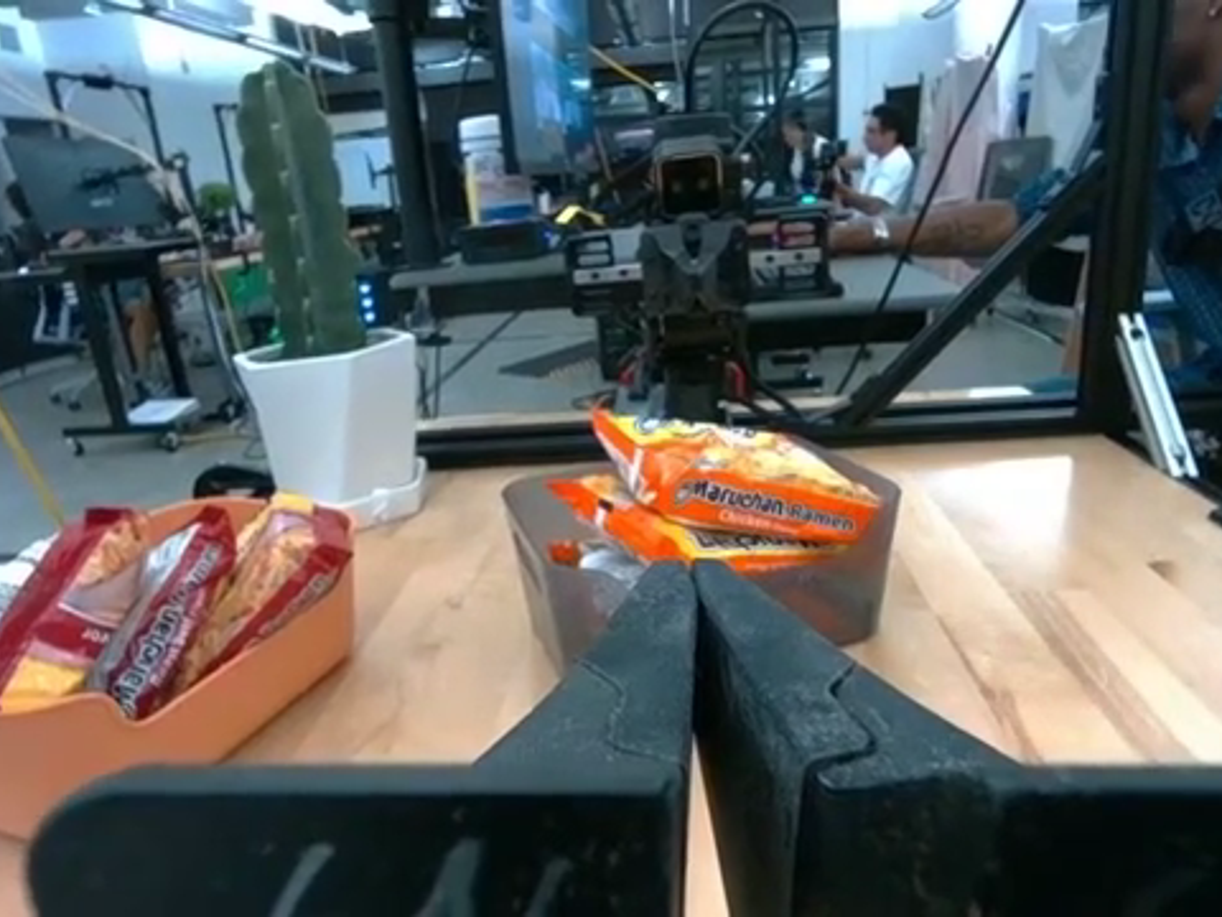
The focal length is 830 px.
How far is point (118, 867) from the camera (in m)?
0.036
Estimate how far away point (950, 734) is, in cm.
6.3
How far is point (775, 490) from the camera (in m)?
0.410
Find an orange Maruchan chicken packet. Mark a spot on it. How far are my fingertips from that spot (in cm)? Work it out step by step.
Where the fingertips would meet: at (696, 610), depth ≈ 11.0 cm
Orange Maruchan chicken packet: at (729, 480), depth ≈ 40.6 cm
Forward = object depth − fingertip depth = 40.6 − 11.0 = 29.6 cm
Right of the fingertips ≈ 4.4 cm
Down from the fingertips ≈ -1.2 cm
Total distance = √(forward² + right² + down²) = √(29.6² + 4.4² + (-1.2)²) = 29.9 cm
